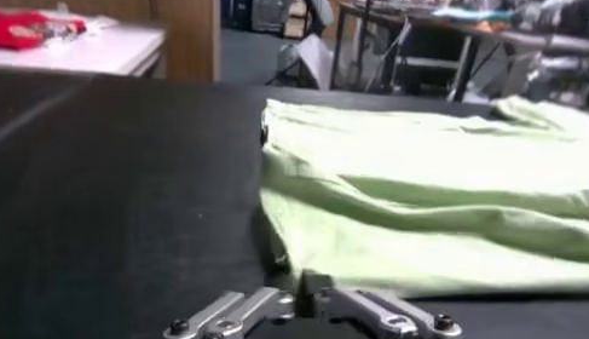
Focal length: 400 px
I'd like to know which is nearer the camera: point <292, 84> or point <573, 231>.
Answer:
point <573, 231>
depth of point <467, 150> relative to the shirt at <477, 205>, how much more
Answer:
~10.3 cm
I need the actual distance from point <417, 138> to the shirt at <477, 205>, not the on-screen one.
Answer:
~13.9 cm
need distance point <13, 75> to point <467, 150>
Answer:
~56.9 cm
